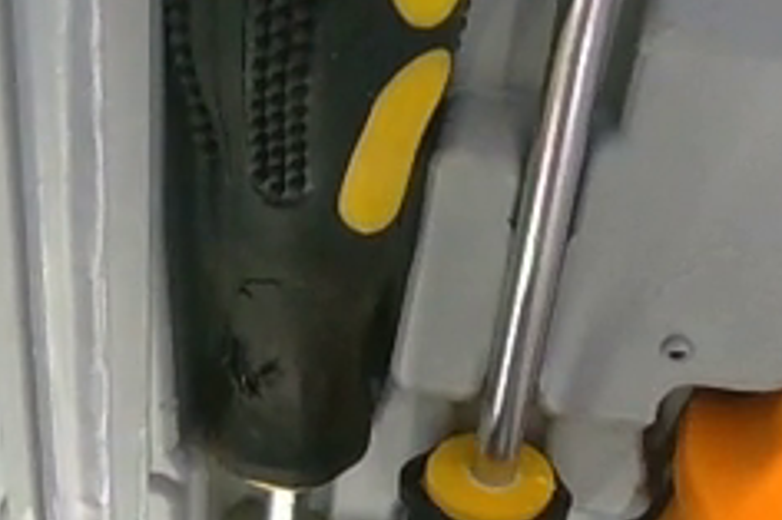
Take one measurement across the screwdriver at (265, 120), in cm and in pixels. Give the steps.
Actual size ~ 2.2 cm
Endpoints: (173, 117), (431, 127)
Size in pixels = sqrt((431 - 173)**2 + (127 - 117)**2) = 258 px
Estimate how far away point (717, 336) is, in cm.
12.6
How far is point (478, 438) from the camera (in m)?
0.14
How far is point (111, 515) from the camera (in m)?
0.14
